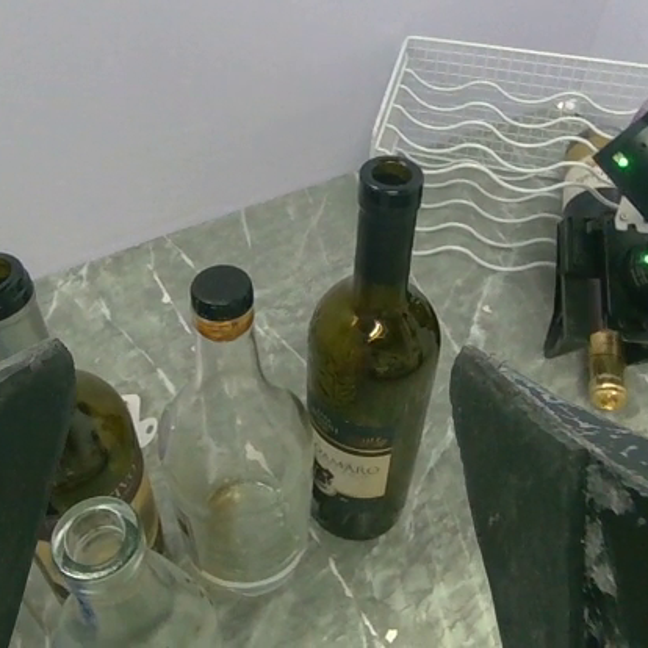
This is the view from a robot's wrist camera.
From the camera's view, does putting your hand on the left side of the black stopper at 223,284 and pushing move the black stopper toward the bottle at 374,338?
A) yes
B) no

A

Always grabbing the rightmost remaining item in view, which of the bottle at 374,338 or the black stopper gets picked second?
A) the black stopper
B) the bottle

A

